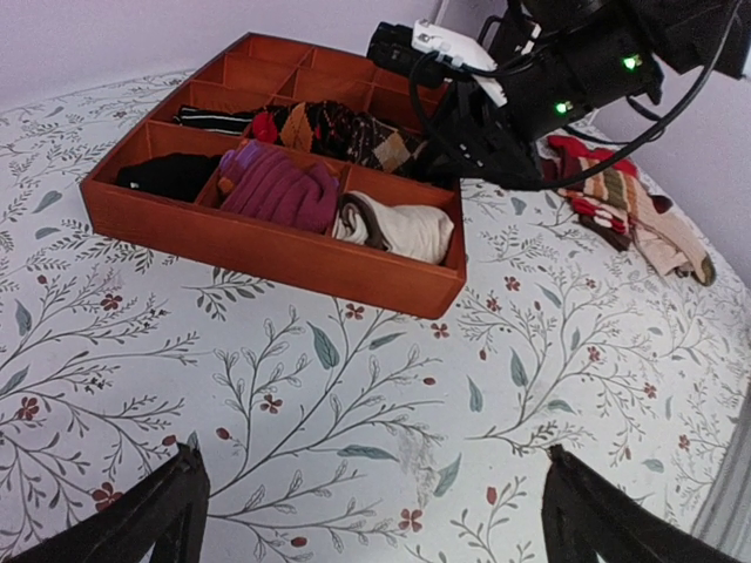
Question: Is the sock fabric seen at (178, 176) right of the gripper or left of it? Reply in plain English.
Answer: To bring the tool in line with the sock fabric seen at (178, 176), nudge it left.

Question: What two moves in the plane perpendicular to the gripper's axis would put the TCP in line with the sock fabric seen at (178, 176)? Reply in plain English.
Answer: To line the gripper up with the sock fabric seen at (178, 176) in its own frame, it should move 14.2 centimetres left and 3.9 centimetres up.

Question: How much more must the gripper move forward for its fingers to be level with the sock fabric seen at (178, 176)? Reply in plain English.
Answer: Measured along the approach axis, the fingertips are short of the sock fabric seen at (178, 176) by 20.6 centimetres.

